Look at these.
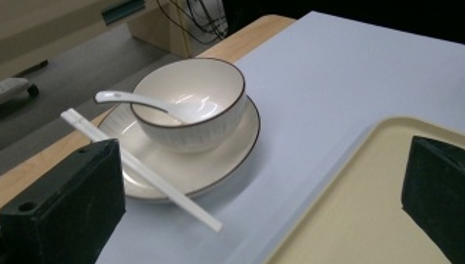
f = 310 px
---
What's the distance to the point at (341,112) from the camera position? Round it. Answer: Measured from the camera, the point at (341,112) is 36 cm away.
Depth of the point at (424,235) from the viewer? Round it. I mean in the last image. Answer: The range from the camera to the point at (424,235) is 24 cm.
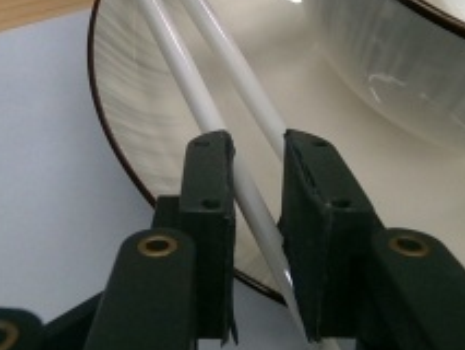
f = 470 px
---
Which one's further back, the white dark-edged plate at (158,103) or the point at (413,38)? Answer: Of the white dark-edged plate at (158,103) and the point at (413,38), the one sitting further away is the white dark-edged plate at (158,103).
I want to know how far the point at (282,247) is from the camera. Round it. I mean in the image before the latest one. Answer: The distance from the camera to the point at (282,247) is 24 cm.
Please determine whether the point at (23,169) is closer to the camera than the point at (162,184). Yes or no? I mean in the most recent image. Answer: no
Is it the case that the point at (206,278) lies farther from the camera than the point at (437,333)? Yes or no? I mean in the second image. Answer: yes
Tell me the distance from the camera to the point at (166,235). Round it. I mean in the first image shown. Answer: The point at (166,235) lies at roughly 27 cm from the camera.
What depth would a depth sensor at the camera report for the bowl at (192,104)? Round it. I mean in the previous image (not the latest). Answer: As far as I can tell, the bowl at (192,104) is 34 cm from the camera.
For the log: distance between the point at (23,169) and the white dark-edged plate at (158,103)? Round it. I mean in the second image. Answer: Going straight from the point at (23,169) to the white dark-edged plate at (158,103) covers 5 cm.
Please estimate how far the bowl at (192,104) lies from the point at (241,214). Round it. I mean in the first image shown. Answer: The Euclidean distance from the bowl at (192,104) to the point at (241,214) measures 13 cm.
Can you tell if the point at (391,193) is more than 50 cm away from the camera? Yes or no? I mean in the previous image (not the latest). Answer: no
